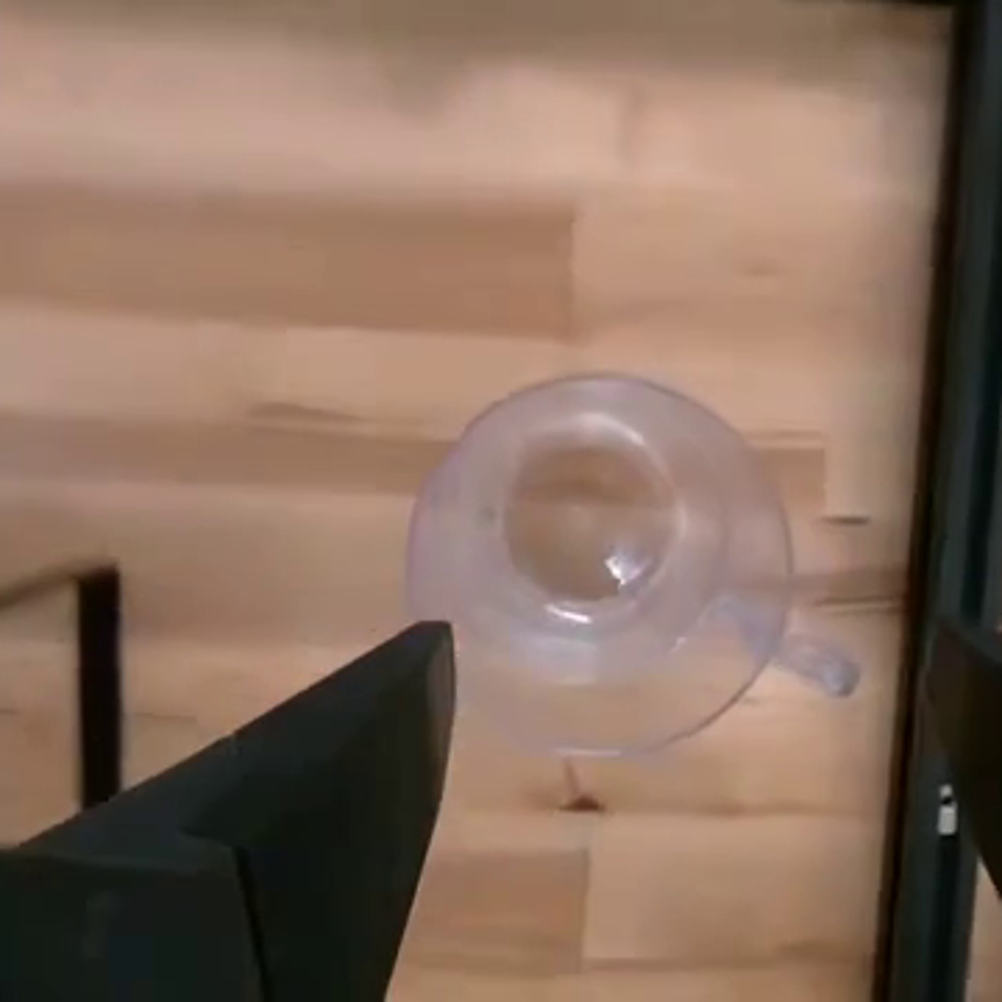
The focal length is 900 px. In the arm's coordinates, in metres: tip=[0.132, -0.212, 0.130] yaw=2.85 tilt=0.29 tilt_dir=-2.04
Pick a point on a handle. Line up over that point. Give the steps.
Handle: at (805, 655)
Going straight down, the gripper lands at: (630, 526)
Error right in the picture ~ 0.051 m
Error up in the picture ~ -0.039 m
Picture right, in the arm's axes = (cos(yaw), sin(yaw)) = (cos(2.85), sin(2.85)) = (-0.958, 0.287)
Picture up, in the arm's axes = (-sin(yaw), cos(yaw)) = (-0.287, -0.958)
Move = error right * picture right + error up * picture up = 0.051 * (-0.958, 0.287) + (-0.039) * (-0.287, -0.958) = (-0.038, 0.052) m
Goal = tip + move = (0.132, -0.212) + (-0.038, 0.052) = (0.094, -0.160) m
Distance to move = sqrt((-0.038)**2 + 0.052**2) = 0.064 m
Lined up before the move (within 0.02 m)? 0.064 >= 0.02, so no
